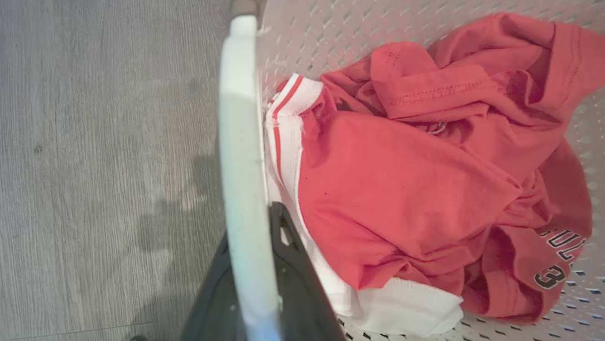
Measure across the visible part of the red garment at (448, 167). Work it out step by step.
Actual span: about 17.5 cm
Opposite edges: (425, 283), (479, 20)
Span in pixels = sqrt((479 - 425)^2 + (283 - 20)^2) = 268 px
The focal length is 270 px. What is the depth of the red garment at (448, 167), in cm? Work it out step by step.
Depth = focal length * actual span / span in pixels = 270 * 17.5 / 268 = 17.6 cm
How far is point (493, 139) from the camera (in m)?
0.173
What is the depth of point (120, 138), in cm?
34.4
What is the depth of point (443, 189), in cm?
16.8
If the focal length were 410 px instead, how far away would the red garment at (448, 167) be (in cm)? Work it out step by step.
Depth = focal length * actual span / span in pixels = 410 * 17.5 / 268 = 26.8 cm
